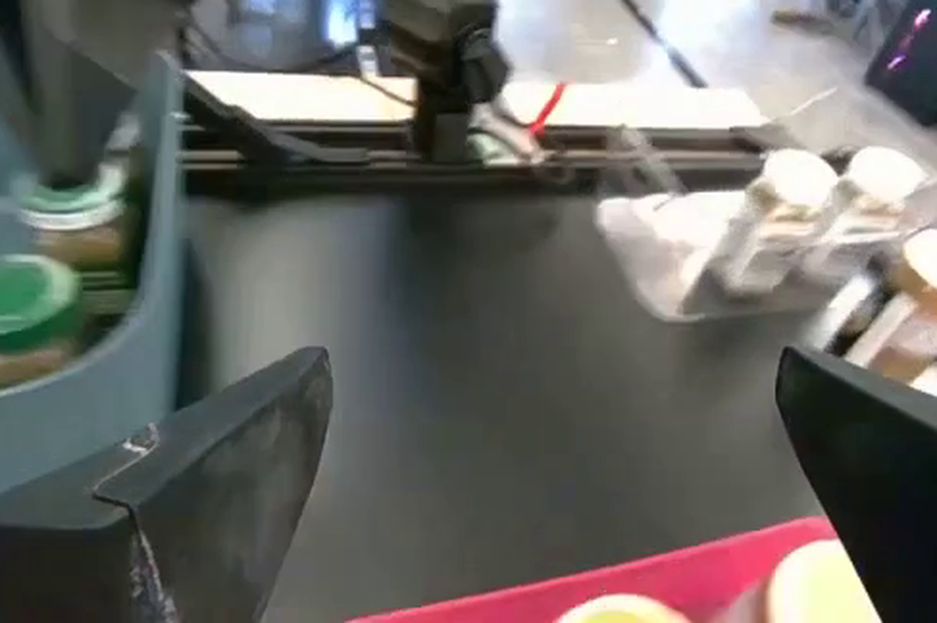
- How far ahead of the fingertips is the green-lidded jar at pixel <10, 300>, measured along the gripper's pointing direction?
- 14 centimetres
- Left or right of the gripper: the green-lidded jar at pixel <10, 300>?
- left
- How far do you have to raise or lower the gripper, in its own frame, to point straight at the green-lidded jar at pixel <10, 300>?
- down 4 centimetres
